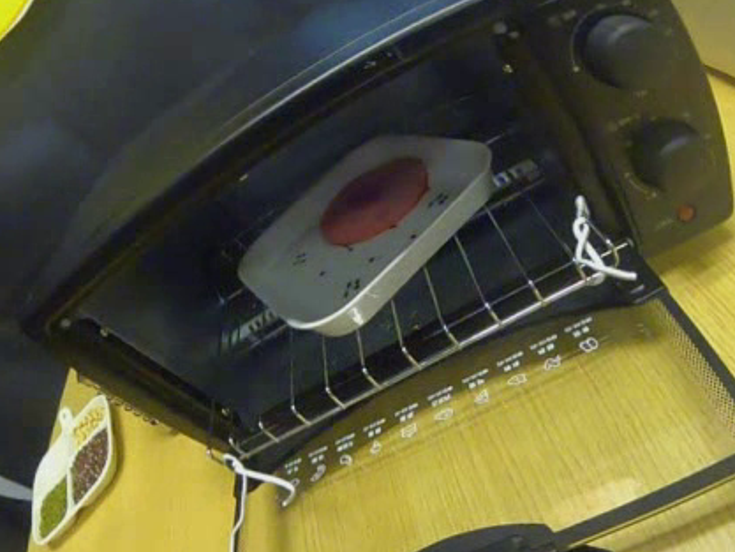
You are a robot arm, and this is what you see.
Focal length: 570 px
Operator: Work out how far the surface at (335,362) is from the camera's viewpoint. In cm, please.
Robot: 29.6
Operator: Work out how far the surface at (369,62) is from the camera's viewpoint. In cm, please.
Robot: 19.4
Operator: Work out how far the surface at (571,187) is from the camera's viewpoint. In cm, please.
Robot: 24.8
Operator: Work out how far the surface at (651,427) is from the camera's viewpoint. In cm, please.
Robot: 19.8
Operator: Work out how far the surface at (707,263) is from the camera's viewpoint. In cm, please.
Robot: 24.7
